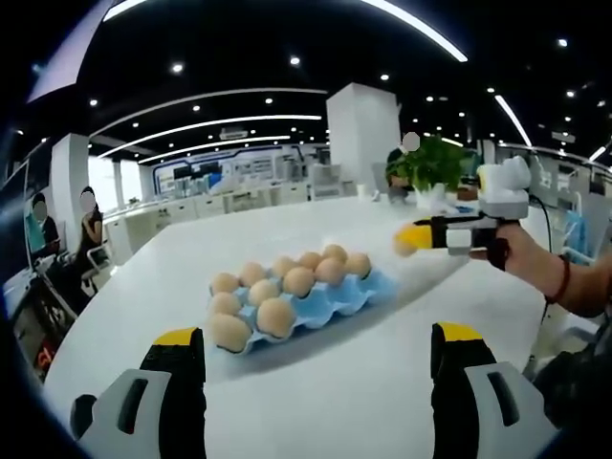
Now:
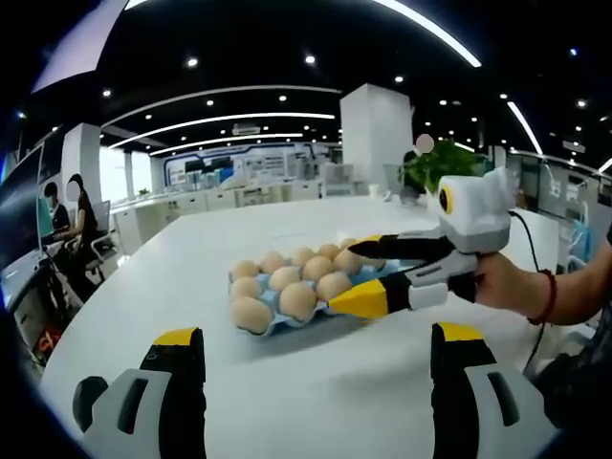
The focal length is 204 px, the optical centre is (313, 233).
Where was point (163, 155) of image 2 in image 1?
[151, 162]
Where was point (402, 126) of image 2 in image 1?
[389, 124]
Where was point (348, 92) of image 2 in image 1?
[334, 92]
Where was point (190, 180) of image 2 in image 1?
[180, 186]
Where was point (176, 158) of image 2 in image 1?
[164, 165]
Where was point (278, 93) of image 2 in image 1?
[264, 96]
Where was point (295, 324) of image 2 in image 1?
[275, 340]
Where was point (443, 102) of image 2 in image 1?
[429, 99]
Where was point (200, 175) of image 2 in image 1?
[189, 181]
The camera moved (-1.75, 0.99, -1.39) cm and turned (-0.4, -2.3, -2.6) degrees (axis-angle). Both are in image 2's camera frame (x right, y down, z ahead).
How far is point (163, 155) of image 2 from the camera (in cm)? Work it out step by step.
Same point in image 1: (151, 162)
Lens distortion: too large to triangulate
Depth by eye ≈ 506.9 cm
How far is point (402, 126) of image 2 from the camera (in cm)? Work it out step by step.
Same point in image 1: (389, 124)
Lens distortion: too large to triangulate
Depth by eye ≈ 330.7 cm
